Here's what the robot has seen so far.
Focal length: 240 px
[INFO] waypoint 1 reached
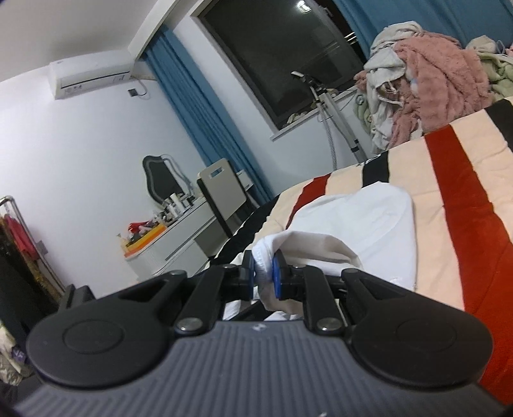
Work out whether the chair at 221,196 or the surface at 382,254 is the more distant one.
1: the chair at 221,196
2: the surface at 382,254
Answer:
1: the chair at 221,196
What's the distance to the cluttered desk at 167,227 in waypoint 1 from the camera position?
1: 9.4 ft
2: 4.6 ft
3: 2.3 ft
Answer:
2: 4.6 ft
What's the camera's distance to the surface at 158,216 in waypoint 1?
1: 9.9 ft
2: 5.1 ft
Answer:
2: 5.1 ft
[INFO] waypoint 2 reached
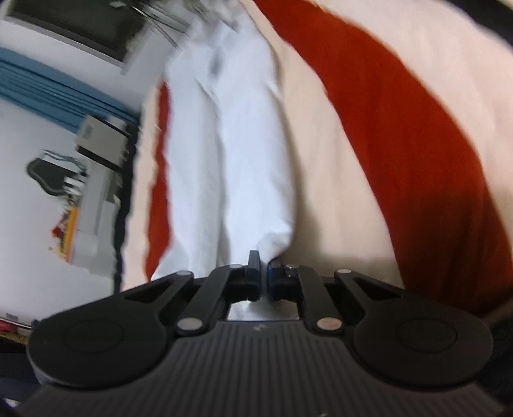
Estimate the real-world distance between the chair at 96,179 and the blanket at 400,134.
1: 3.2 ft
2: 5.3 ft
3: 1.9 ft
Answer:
2: 5.3 ft
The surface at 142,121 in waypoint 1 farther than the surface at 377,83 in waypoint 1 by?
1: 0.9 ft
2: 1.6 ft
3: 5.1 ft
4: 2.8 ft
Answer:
4: 2.8 ft
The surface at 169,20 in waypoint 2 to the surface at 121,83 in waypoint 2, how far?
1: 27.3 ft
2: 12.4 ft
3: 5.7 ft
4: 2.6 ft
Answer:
4: 2.6 ft
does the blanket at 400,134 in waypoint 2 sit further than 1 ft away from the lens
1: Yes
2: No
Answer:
2: No
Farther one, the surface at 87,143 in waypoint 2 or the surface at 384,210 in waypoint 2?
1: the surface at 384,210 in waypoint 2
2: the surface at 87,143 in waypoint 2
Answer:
2: the surface at 87,143 in waypoint 2
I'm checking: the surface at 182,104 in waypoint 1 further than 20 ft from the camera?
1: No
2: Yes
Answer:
1: No
